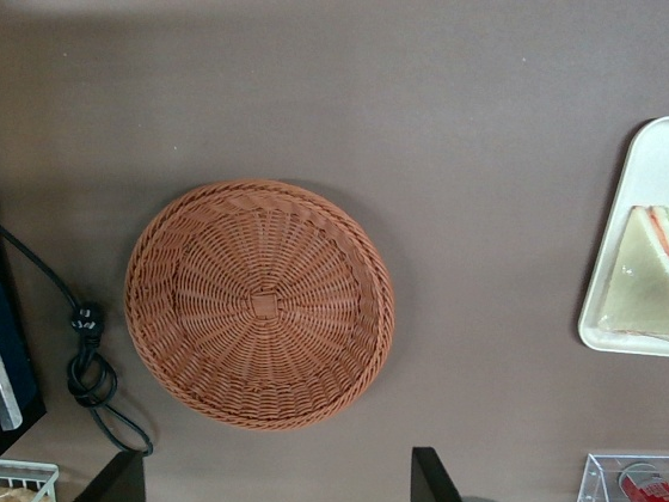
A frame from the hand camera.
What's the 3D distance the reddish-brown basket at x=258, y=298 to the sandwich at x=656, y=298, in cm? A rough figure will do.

Approximately 43 centimetres.

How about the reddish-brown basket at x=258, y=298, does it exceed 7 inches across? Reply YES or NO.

YES.

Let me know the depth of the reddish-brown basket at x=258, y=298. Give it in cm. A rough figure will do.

Approximately 54 centimetres.

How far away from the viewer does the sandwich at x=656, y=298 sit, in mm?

Approximately 474 millimetres.

